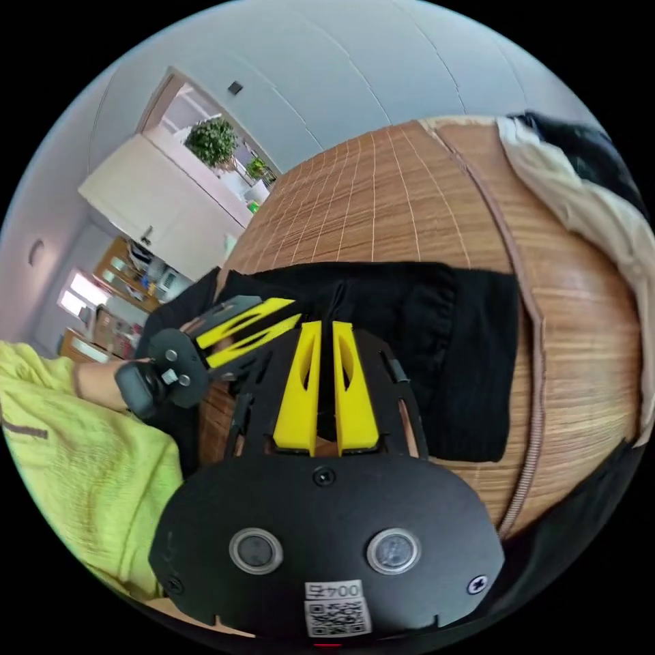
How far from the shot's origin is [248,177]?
215.9 centimetres

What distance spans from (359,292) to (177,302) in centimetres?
56.4

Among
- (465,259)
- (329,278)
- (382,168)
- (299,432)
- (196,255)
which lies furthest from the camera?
(196,255)

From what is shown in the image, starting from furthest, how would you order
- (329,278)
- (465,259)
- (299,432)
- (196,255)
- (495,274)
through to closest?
(196,255)
(329,278)
(465,259)
(495,274)
(299,432)

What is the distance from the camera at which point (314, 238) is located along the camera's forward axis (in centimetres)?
37.7

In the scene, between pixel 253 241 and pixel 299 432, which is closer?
pixel 299 432

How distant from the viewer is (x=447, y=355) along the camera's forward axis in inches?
6.09

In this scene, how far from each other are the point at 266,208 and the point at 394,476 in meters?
0.909

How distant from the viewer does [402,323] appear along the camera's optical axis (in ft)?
0.630

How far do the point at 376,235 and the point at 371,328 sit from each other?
0.180 m

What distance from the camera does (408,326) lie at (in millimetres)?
186

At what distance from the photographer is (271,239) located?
489 mm

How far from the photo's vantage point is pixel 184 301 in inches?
19.17

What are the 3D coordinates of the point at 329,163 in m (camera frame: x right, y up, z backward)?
(-0.005, 0.706, -0.606)

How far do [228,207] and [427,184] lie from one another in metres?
2.303

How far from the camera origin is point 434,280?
185 millimetres

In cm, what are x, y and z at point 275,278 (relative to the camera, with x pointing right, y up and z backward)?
(-10.9, 11.0, -35.7)

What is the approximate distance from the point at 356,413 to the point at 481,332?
0.496 ft

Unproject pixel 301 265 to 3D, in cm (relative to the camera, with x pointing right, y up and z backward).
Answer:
(-5.2, 12.2, -32.6)

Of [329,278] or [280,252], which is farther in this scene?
[280,252]

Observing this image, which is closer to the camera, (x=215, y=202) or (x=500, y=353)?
(x=500, y=353)

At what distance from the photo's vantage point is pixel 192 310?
487 mm
